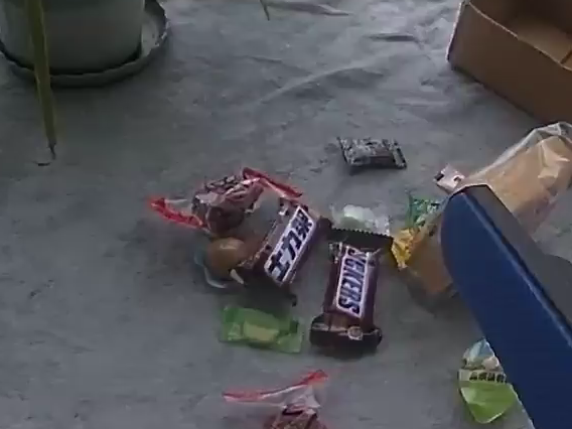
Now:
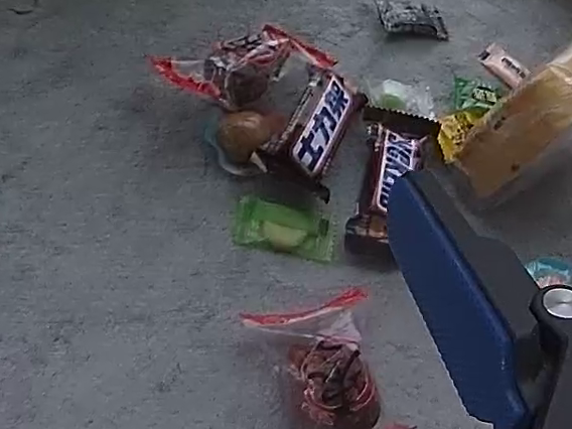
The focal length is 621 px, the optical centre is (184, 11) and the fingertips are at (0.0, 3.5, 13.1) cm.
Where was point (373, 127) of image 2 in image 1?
[335, 244]
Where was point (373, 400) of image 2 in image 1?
out of view
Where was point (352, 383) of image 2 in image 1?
out of view
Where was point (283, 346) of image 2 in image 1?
[260, 418]
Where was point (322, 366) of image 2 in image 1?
[287, 427]
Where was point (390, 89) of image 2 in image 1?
[350, 213]
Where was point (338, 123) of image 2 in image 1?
[303, 243]
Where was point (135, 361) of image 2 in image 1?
out of view
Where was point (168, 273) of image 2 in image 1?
[167, 365]
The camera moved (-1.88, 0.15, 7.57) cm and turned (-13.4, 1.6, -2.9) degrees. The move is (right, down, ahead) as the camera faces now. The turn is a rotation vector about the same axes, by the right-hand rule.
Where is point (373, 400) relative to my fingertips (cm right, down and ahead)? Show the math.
Same point in image 1: out of view, so can't triangulate
Estimated depth: about 18.8 cm
Right of the camera: about 6.9 cm
Down from the camera: about 14.3 cm
From the fingertips = (right, down, depth) - fingertips = (6.9, 14.3, 18.8) - (0.0, 3.5, 13.1) = (6.9, 10.8, 5.7) cm
Would the fingertips close on that exact spot? no
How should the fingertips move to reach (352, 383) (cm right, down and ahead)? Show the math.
Same point in image 1: out of view, so can't triangulate
Estimated depth: about 19.1 cm
Right of the camera: about 6.1 cm
Down from the camera: about 13.5 cm
From the fingertips = (right, down, depth) - fingertips = (6.1, 13.5, 19.1) - (0.0, 3.5, 13.1) = (6.1, 10.0, 6.0) cm
Would the fingertips close on that exact spot? no
